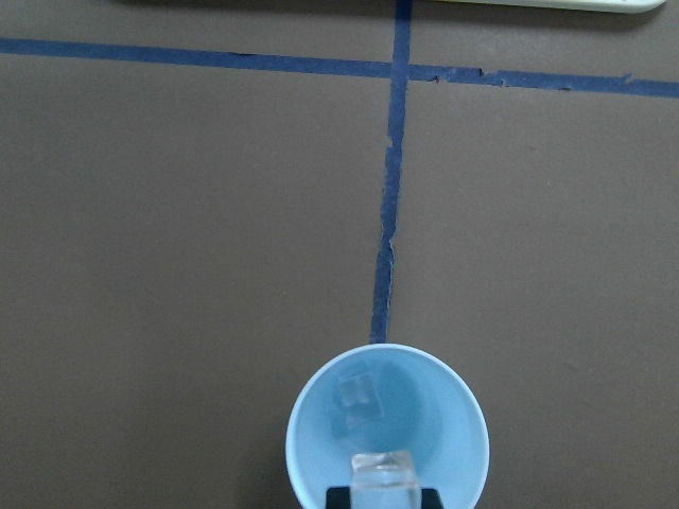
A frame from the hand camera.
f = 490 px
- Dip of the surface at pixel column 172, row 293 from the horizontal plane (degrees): 0
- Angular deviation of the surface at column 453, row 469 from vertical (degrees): 8
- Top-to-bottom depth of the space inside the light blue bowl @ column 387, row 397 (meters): 0.074
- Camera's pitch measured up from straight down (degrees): 7
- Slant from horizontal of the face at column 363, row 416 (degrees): 1
